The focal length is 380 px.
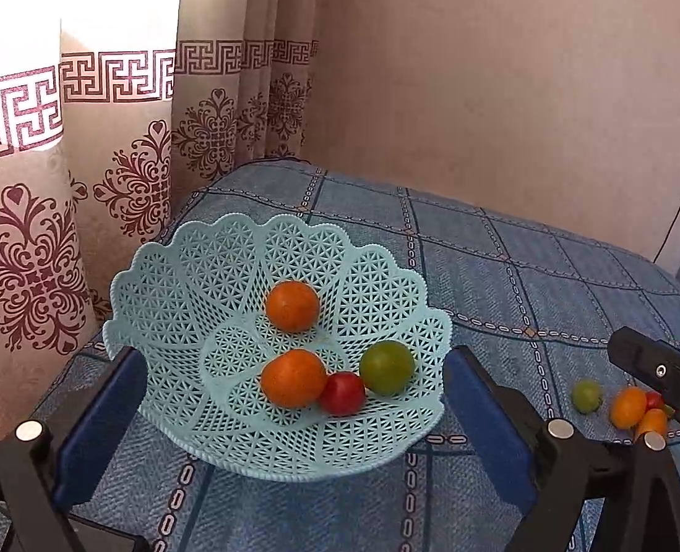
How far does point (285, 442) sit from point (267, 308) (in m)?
0.098

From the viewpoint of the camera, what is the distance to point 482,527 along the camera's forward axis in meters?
0.181

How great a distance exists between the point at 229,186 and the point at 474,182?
3.047 ft

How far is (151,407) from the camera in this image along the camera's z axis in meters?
0.161

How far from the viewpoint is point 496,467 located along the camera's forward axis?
80mm

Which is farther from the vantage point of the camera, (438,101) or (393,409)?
(438,101)

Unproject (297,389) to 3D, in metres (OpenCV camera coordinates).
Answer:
(-0.023, 0.063, 0.204)

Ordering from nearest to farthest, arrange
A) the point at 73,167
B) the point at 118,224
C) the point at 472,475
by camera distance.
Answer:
1. the point at 472,475
2. the point at 73,167
3. the point at 118,224

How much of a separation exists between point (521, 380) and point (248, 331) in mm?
227

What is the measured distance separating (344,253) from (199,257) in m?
0.114

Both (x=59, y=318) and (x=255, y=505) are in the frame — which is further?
(x=59, y=318)

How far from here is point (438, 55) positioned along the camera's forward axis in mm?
942

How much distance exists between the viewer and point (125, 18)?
0.233m

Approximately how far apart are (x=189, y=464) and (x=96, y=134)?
0.965 feet

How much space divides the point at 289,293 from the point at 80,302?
0.546ft

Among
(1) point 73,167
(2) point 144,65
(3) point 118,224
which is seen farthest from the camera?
(3) point 118,224

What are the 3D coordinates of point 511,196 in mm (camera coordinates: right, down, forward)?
(573, -248, 1153)

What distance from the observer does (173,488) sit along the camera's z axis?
166 mm

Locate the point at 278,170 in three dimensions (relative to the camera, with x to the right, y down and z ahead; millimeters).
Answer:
(-84, -145, 505)

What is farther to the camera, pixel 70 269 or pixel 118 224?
pixel 118 224

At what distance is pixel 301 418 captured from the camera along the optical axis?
0.734ft

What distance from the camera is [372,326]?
0.931 feet

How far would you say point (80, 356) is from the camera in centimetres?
21.2
